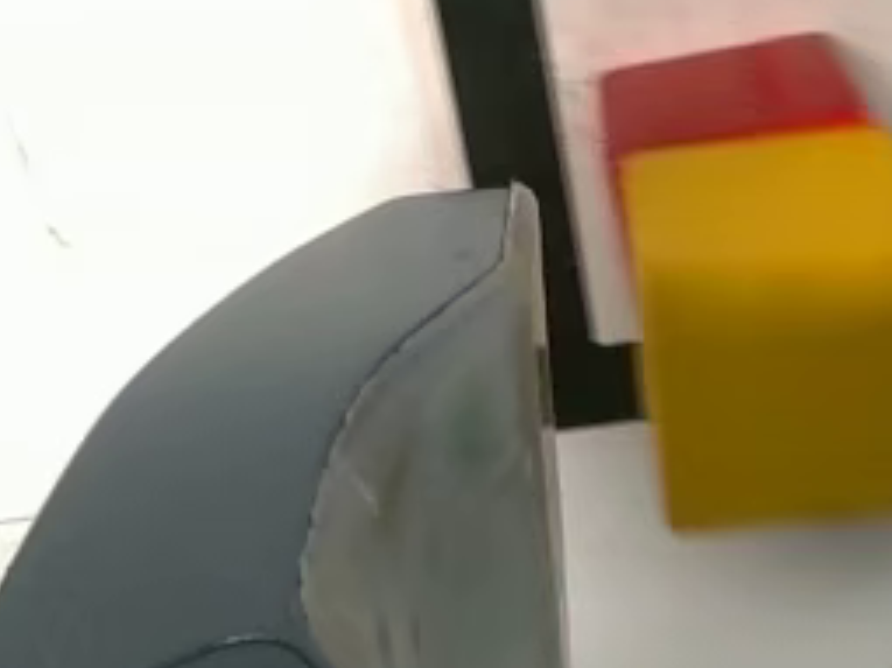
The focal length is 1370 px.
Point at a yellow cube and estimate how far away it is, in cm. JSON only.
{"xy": [806, 260], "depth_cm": 16.5}
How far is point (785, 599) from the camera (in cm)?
29.1
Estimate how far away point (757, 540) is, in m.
0.283
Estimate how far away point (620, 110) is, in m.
0.230
